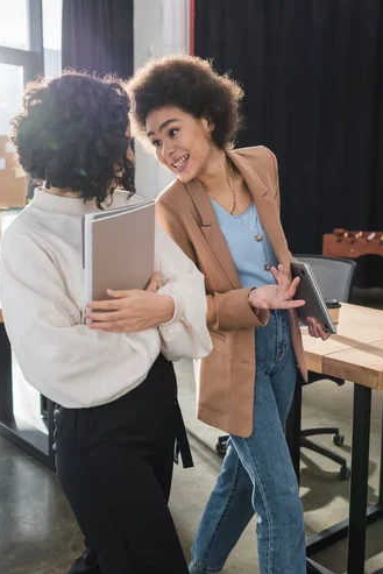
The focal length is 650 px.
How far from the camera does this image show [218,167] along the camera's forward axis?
161 cm

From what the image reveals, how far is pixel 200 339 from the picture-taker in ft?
4.11

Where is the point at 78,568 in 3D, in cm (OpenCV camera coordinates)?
(-24, 60, 140)

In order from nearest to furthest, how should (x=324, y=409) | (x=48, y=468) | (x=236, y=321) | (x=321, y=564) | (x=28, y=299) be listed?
(x=28, y=299)
(x=236, y=321)
(x=321, y=564)
(x=48, y=468)
(x=324, y=409)

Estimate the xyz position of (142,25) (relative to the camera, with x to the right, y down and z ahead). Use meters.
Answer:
(-0.43, -2.33, 5.68)

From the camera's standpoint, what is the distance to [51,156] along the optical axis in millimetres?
1120

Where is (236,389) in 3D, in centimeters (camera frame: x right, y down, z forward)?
(10, 24, 151)

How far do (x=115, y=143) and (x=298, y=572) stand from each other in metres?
1.04

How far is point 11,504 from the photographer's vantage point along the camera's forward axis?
2455 mm

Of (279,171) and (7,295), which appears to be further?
(279,171)

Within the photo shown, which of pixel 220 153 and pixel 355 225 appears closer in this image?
pixel 220 153

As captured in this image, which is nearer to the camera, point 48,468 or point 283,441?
point 283,441

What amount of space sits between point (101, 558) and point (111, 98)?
32.9 inches

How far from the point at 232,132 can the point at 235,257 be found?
13.1 inches

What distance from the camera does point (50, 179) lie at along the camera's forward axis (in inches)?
44.9

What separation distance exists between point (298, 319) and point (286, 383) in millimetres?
161

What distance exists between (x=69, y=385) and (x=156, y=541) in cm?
34

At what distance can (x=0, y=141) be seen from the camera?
4772mm

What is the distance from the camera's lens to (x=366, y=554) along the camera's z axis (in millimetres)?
2169

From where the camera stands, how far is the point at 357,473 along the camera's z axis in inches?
71.7

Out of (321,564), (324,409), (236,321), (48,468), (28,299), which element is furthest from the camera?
(324,409)

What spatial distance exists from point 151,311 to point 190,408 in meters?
2.39

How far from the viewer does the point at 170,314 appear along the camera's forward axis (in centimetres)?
121
